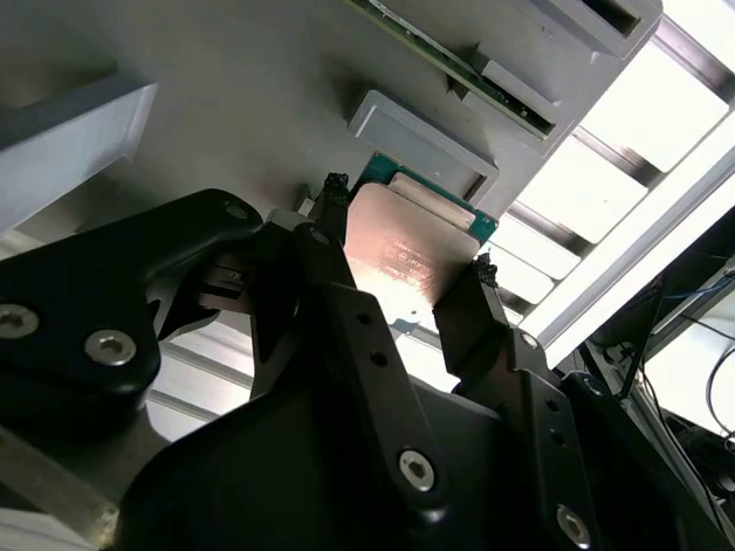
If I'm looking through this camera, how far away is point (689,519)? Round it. approx. 8cm
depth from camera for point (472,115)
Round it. approx. 17cm
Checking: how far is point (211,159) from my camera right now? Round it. approx. 18cm
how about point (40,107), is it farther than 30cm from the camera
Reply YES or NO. NO
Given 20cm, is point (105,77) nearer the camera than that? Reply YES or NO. YES
